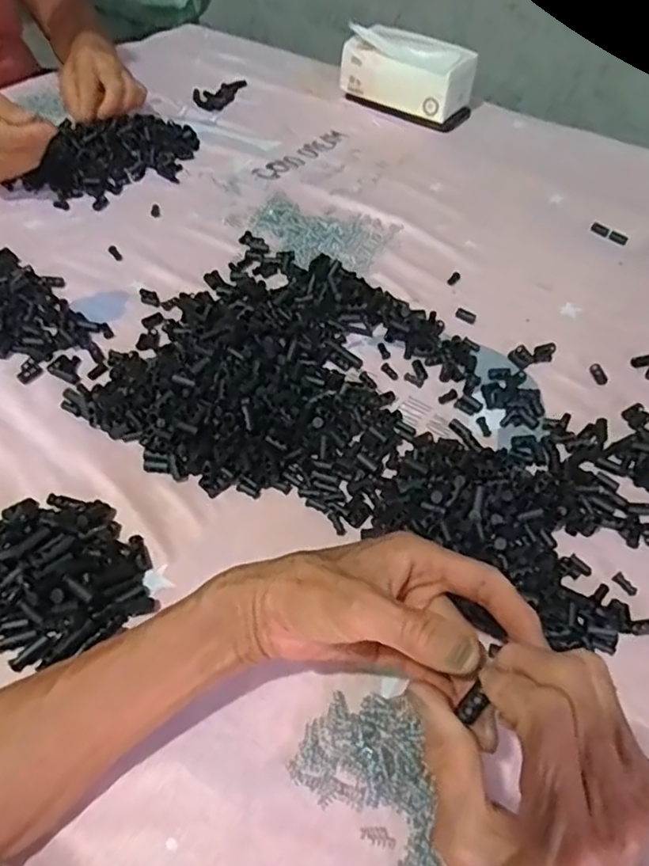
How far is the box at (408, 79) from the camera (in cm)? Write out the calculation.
Endpoints: (342, 52), (472, 92)
True size ~ 18.5 cm
Size in the image = sqrt((472 - 342)**2 + (92 - 52)**2) = 136 px
Focal length ~ 620 px
Distance = focal length * true size / size in the image = 620 * 18.5 / 136 = 84.3 cm
